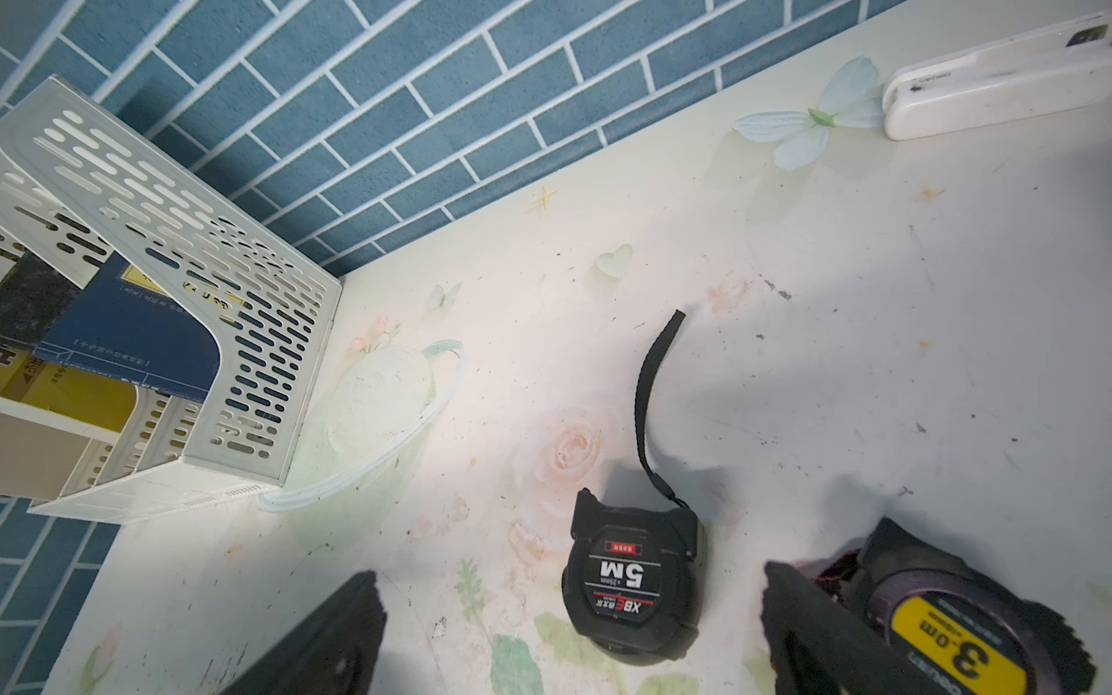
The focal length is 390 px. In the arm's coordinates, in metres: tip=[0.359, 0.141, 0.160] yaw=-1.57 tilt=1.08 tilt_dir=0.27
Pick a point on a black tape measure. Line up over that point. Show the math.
Black tape measure: pixel (631, 580)
Where the gripper would land: (670, 602)
Gap right in the image ≈ -0.018 m
Gap up in the image ≈ 0.008 m
Image right, in the arm's axes = (cos(yaw), sin(yaw)) = (cos(-1.57), sin(-1.57)) = (0.001, -1.000)
Image up, in the arm's axes = (-sin(yaw), cos(yaw)) = (1.000, 0.001)
Move = gap right × image right + gap up × image up = -0.018 × (0.001, -1.000) + 0.008 × (1.000, 0.001) = (0.008, 0.018) m
Target = tip + move = (0.359, 0.141) + (0.008, 0.018) = (0.367, 0.159) m
Distance to move = √(0.008² + 0.018²) = 0.01970 m
Lined up before the move (within 0.02 m)? 0.01970 < 0.02, so yes
